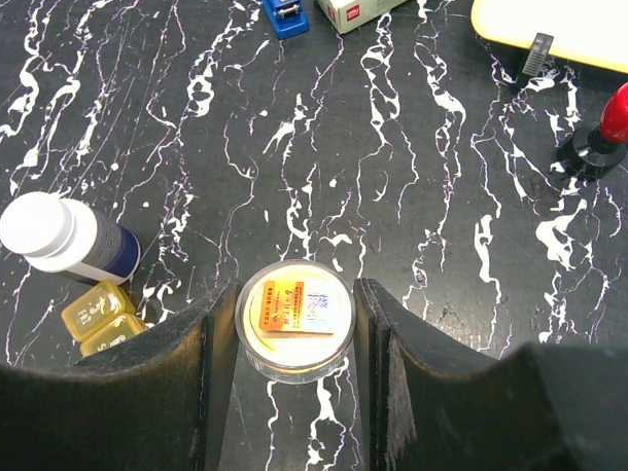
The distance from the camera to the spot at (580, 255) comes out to 11.5 inches.
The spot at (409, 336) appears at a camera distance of 3.4 inches.
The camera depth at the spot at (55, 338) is 12.1 inches.
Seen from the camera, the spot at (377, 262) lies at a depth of 12.0 inches.
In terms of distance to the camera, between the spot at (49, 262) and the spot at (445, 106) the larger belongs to the spot at (445, 106).
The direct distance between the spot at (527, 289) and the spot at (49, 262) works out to 12.7 inches.
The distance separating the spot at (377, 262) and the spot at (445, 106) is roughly 5.8 inches.
